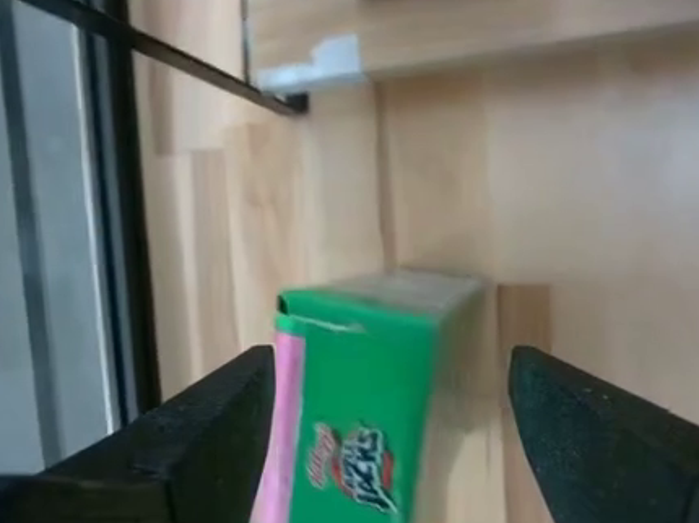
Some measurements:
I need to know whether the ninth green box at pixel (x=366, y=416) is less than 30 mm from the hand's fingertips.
Yes
